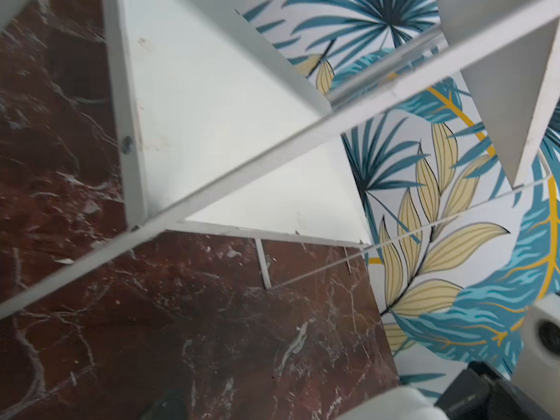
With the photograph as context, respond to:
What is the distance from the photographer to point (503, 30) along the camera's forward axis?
80mm

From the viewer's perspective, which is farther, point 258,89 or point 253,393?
point 253,393

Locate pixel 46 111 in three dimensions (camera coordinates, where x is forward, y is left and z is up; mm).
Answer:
(319, 193, 78)

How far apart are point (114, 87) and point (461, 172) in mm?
754

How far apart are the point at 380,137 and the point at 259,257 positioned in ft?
1.793

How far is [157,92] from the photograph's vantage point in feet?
0.598

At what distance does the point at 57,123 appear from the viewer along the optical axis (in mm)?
323

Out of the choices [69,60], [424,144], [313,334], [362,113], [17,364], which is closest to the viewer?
[362,113]

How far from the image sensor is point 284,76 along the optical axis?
0.341 meters

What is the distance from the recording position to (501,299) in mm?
651

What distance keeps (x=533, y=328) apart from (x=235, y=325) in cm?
30.2

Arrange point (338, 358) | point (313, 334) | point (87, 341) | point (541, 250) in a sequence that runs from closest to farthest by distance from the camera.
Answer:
point (87, 341)
point (313, 334)
point (338, 358)
point (541, 250)

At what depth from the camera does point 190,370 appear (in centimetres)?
32.9

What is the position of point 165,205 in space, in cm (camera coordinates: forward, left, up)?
(15.9, 4.9, 0.2)

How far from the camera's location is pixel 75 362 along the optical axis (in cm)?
26.5

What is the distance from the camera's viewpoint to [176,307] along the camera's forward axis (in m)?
0.344

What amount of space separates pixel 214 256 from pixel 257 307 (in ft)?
0.279

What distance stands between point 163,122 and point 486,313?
76.0cm

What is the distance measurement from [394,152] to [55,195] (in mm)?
726

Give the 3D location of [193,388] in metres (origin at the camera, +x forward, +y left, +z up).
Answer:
(0.326, 0.077, -0.157)

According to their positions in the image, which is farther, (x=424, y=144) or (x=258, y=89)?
(x=424, y=144)

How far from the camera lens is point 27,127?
0.302 metres

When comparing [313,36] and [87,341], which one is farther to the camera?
[313,36]
